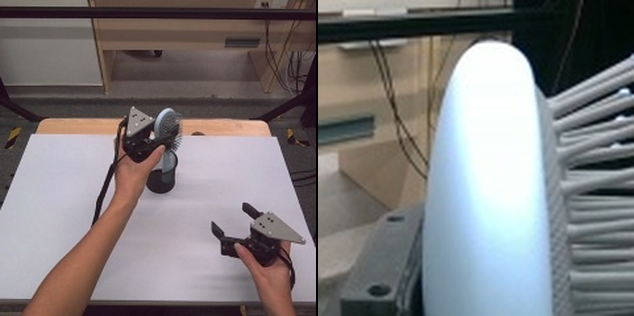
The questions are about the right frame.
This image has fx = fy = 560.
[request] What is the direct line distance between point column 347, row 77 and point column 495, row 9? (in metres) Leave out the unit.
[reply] 0.40
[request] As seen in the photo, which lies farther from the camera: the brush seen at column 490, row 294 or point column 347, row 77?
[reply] point column 347, row 77
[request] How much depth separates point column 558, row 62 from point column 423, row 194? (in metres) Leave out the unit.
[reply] 0.36
